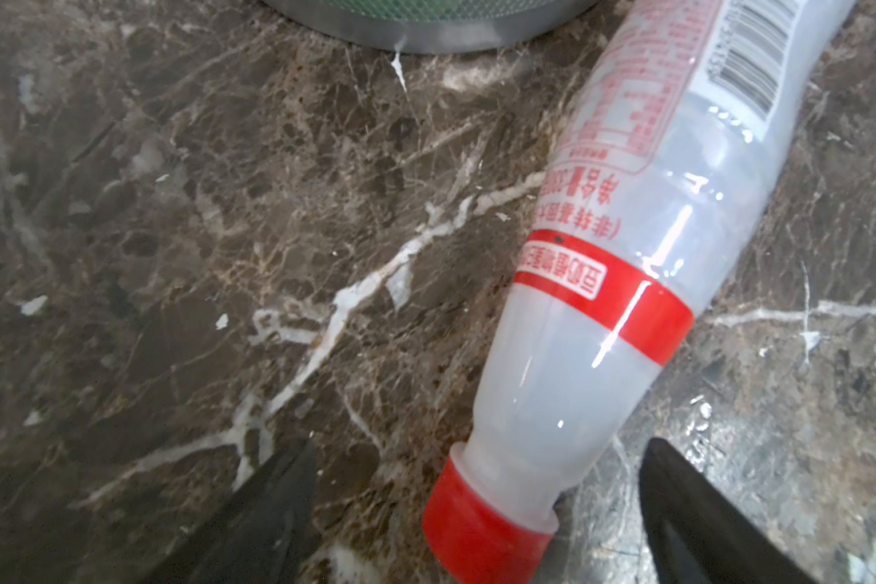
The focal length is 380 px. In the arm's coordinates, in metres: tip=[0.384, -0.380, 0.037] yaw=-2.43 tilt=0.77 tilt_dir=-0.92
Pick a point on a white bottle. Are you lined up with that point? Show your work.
White bottle: pixel (673, 144)
Spot straight below the gripper: (473, 463)
Error right in the image ≈ 0.045 m
Error up in the image ≈ 0.066 m
Image right, in the arm's axes = (cos(yaw), sin(yaw)) = (cos(-2.43), sin(-2.43)) = (-0.757, -0.653)
Image up, in the arm's axes = (-sin(yaw), cos(yaw)) = (0.653, -0.757)
Move = error right × image right + error up × image up = 0.045 × (-0.757, -0.653) + 0.066 × (0.653, -0.757) = (0.009, -0.079) m
Goal = tip + move = (0.384, -0.380) + (0.009, -0.079) = (0.393, -0.459) m
Distance to move = √(0.009² + (-0.079)²) = 0.080 m
Lined up (within 0.02 m)? 0.080 ≥ 0.02, so no
